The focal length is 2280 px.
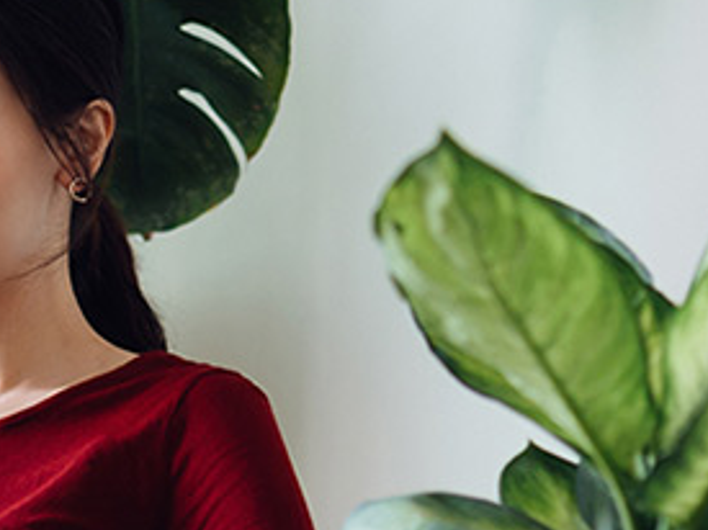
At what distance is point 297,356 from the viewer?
2152 millimetres

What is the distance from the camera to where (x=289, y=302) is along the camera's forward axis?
216cm

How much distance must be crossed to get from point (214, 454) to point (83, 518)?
98 millimetres

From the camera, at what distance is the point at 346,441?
210 centimetres

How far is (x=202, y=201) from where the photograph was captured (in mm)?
2034

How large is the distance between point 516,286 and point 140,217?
110cm

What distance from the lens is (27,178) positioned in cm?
162

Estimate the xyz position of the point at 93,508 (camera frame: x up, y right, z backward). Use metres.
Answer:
(-0.16, -0.17, -1.51)

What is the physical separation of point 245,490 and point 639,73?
57cm

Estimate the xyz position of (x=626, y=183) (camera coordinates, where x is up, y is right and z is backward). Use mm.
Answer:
(66, 221, -1863)

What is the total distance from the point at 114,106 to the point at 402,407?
0.49 metres

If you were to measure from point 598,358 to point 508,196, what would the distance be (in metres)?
0.08

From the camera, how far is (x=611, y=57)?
189 centimetres

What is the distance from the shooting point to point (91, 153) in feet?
5.49

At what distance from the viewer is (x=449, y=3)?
2.05 m

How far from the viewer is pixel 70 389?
1605 millimetres

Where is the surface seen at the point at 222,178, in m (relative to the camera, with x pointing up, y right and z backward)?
(0.08, -0.12, -2.04)

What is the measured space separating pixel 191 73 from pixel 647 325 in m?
1.02
